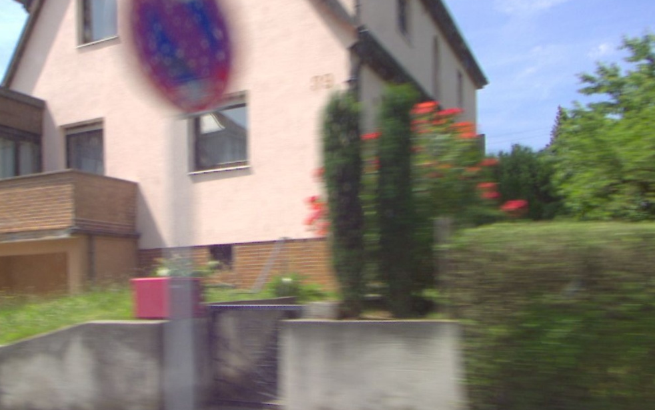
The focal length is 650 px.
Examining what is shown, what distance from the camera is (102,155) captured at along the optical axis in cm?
1360

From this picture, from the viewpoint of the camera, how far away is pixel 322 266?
1109 cm

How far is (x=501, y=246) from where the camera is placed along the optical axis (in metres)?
5.76

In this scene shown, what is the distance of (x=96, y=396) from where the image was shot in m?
5.67

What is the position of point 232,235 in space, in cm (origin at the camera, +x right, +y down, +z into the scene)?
(-171, 52, 1176)

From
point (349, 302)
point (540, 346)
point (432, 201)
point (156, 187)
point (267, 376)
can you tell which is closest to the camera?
point (540, 346)

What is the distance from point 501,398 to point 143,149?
8966 millimetres

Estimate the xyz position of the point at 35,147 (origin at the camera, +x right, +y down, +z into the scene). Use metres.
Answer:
(-6.34, -1.26, 13.67)

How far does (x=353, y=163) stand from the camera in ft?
19.9

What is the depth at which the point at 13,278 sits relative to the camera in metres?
13.8

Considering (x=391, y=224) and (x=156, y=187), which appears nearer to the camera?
(x=391, y=224)

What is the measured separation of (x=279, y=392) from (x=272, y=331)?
1126mm

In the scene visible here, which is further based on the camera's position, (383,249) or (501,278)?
(383,249)

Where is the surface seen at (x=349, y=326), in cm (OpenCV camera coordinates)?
(19, 102, 574)

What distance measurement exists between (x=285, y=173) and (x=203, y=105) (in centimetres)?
903

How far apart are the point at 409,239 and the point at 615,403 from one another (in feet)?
6.70

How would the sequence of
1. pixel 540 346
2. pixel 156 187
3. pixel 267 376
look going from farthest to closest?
pixel 156 187
pixel 267 376
pixel 540 346

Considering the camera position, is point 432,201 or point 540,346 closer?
point 540,346

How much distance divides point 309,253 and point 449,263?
18.1 ft

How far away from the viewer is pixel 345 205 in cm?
606

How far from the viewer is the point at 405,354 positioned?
5.68m

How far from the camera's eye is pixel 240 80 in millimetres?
2625

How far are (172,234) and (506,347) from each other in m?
7.95
